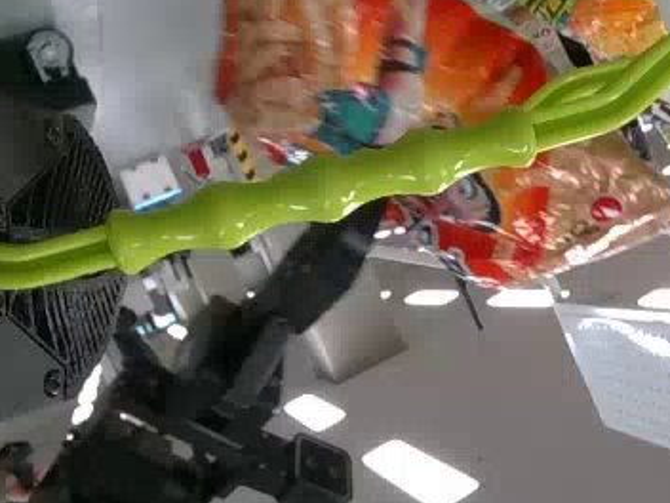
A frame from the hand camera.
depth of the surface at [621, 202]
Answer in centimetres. 39.3 centimetres.
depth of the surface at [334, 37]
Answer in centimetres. 31.8 centimetres.
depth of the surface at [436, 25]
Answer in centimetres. 32.6 centimetres.
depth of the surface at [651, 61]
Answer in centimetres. 14.8 centimetres.
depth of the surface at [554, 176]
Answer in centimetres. 38.6 centimetres.
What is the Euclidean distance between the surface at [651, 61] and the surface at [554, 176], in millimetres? 243 millimetres.
